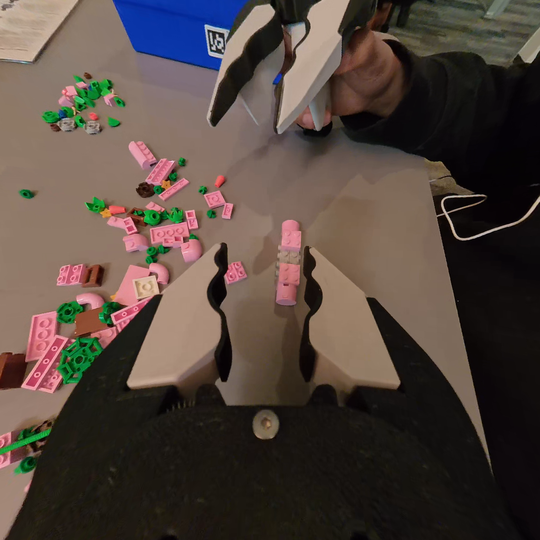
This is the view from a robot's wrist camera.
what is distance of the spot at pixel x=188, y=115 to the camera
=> Its depth is about 274mm.
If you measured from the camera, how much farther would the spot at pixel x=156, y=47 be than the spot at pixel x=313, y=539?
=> Just about 273mm.
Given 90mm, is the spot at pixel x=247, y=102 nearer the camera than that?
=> no
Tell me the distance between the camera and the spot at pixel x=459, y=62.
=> The camera is 242mm from the spot at pixel x=459, y=62.
